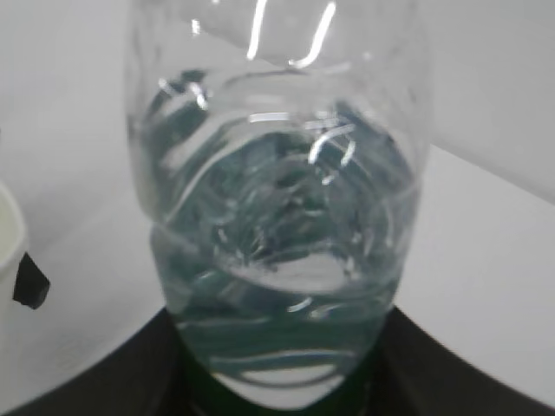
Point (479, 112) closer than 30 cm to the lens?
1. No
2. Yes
1. No
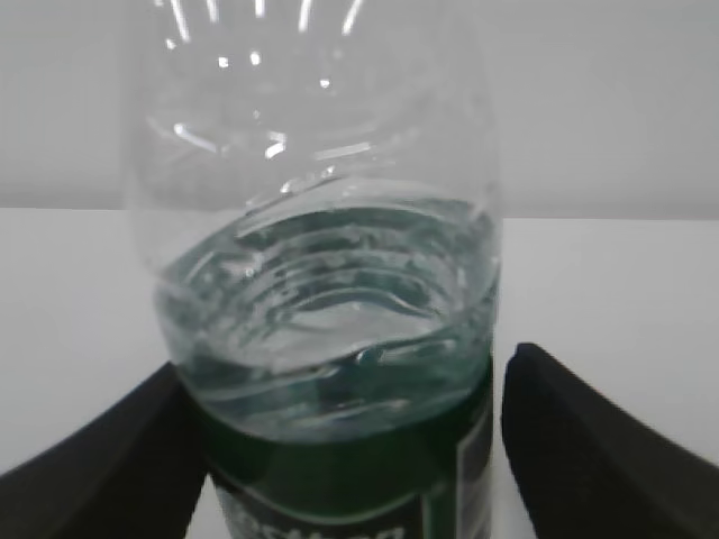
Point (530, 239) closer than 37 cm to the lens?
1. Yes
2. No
1. Yes
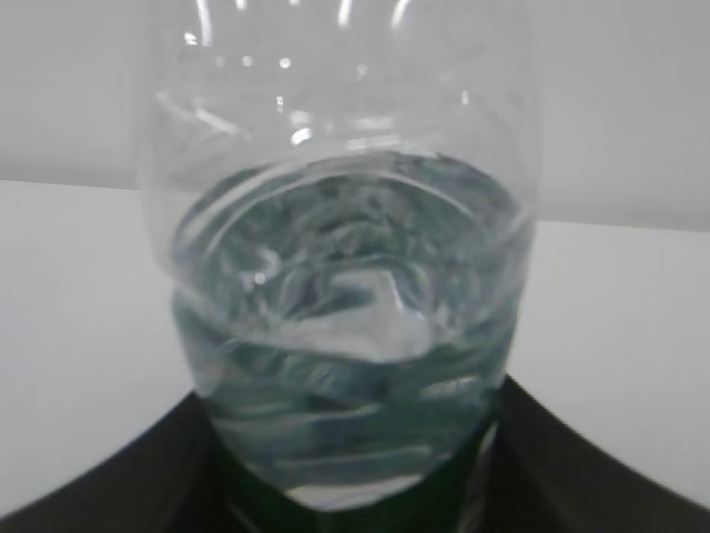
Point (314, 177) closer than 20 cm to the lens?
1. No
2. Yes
1. No
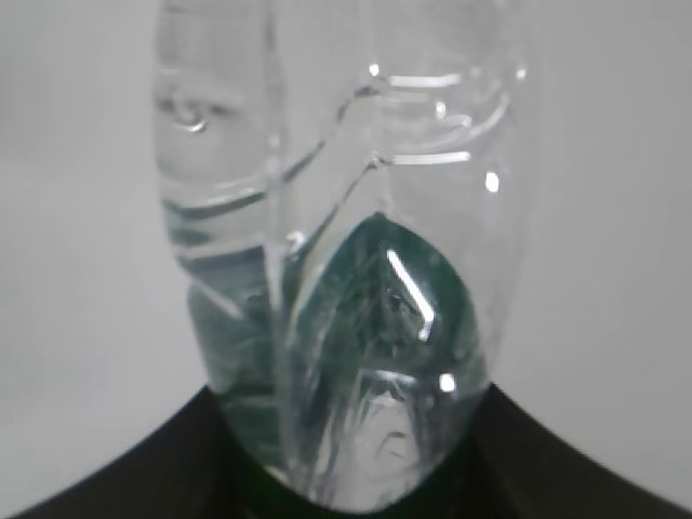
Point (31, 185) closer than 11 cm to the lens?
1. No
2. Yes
1. No
